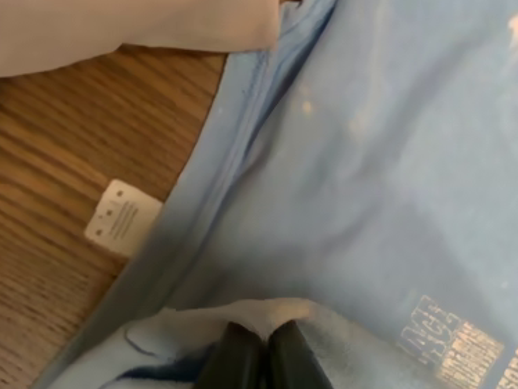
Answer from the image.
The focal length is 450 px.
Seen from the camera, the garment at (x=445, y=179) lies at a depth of 20.1 cm.
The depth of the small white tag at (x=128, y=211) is 18.1 cm.
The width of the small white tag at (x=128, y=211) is 2.2 cm.
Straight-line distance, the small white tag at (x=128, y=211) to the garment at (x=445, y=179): 13.8 cm.
